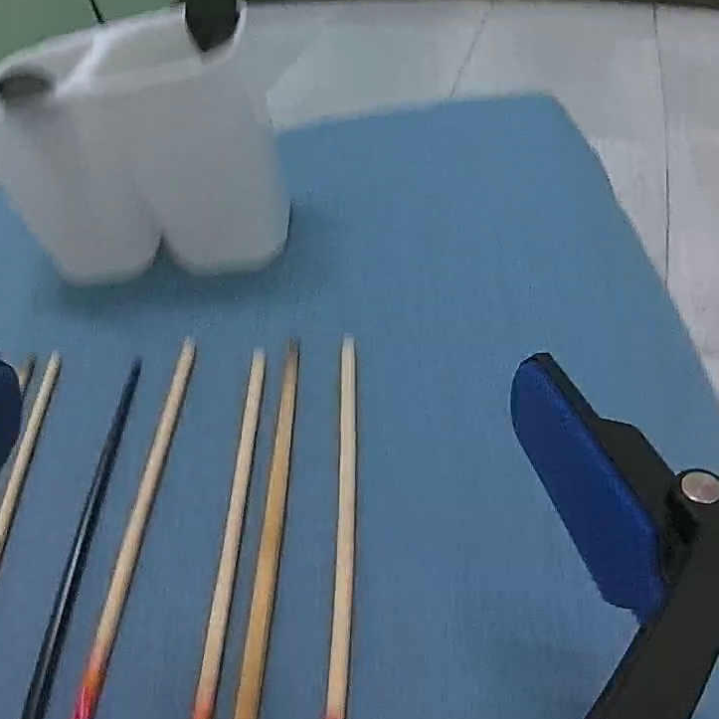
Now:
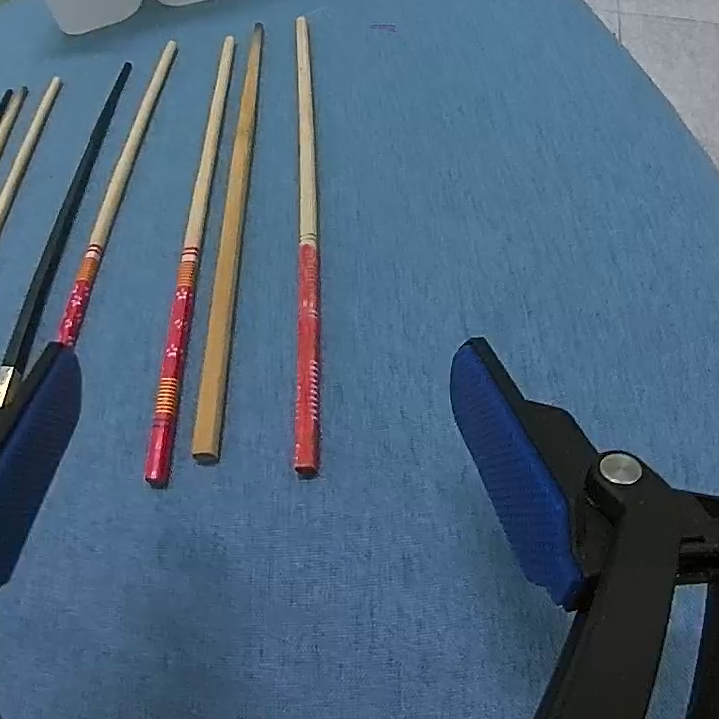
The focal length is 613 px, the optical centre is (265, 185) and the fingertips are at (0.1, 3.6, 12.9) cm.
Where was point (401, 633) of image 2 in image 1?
out of view
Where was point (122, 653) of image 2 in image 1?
out of view
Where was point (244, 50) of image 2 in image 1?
[277, 380]
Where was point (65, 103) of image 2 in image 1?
[61, 407]
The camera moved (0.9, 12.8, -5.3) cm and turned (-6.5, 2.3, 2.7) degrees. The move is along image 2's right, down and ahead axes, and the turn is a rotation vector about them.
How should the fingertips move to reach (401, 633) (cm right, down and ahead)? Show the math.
In image 1: out of view, so can't triangulate
Depth ~ 11.7 cm
Right of the camera ~ 3.3 cm
Down from the camera ~ 10.9 cm
From the fingertips = (right, down, depth) - fingertips = (3.3, 10.9, 11.7) - (0.1, 3.6, 12.9) = (3.2, 7.3, -1.2) cm
Would closing now pinch that exact spot? no
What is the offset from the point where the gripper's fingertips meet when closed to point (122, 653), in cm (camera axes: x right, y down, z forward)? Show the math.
In image 1: out of view, so can't triangulate
Depth ~ 12.8 cm
Right of the camera ~ -3.9 cm
Down from the camera ~ 12.8 cm
From the fingertips = (right, down, depth) - fingertips = (-3.9, 12.8, 12.8) - (0.1, 3.6, 12.9) = (-4.0, 9.2, -0.1) cm
Would closing now pinch that exact spot? no
